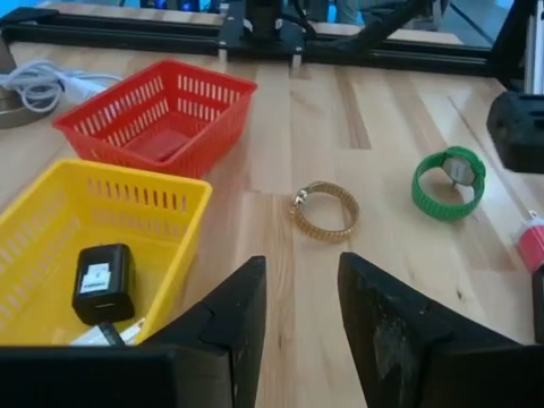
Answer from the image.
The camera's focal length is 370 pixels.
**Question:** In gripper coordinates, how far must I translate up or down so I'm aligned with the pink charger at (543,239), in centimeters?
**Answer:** The TCP, moving up or down in the tool frame to center on the pink charger at (543,239), needs to go 6.4 cm down.

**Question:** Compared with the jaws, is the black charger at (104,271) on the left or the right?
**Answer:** My answer: left.

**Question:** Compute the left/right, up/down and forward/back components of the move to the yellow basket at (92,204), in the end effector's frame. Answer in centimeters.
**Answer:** Move 14.4 cm left, 3.5 cm down and 15.8 cm forward.

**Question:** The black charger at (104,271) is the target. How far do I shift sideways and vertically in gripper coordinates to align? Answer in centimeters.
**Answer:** To center the black charger at (104,271) on the tool axis, the gripper moves 11.1 cm left and 5.5 cm down.

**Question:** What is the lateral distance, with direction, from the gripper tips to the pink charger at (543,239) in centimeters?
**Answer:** Just about 19.9 cm right.

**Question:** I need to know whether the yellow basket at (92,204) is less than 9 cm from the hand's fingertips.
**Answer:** no

